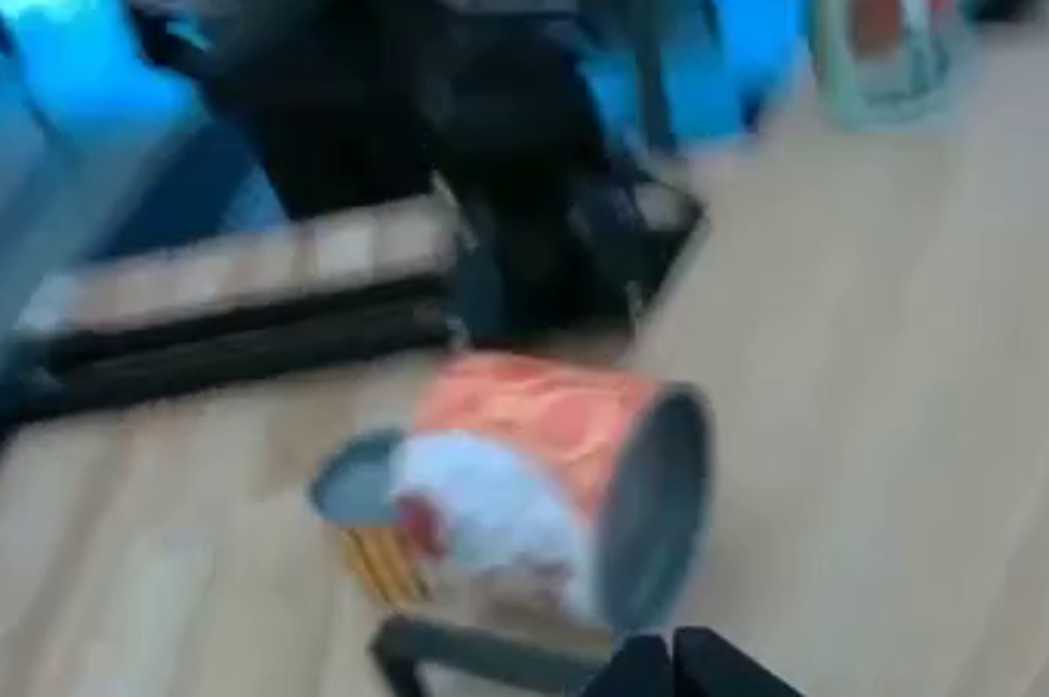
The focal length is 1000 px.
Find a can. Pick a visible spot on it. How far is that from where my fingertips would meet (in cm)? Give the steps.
Where the fingertips would meet: at (664, 675), depth ≈ 11.0 cm
Can: at (353, 501), depth ≈ 44.5 cm
Ahead = object depth - fingertip depth = 44.5 - 11.0 = 33.5 cm
Right of the fingertips ≈ -10.7 cm
Down from the fingertips ≈ -1.9 cm
Total distance = √(ahead² + right² + down²) = √(33.5² + (-10.7)² + (-1.9)²) = 35.2 cm
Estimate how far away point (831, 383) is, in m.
0.306
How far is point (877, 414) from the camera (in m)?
0.293
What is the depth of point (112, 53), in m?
3.345
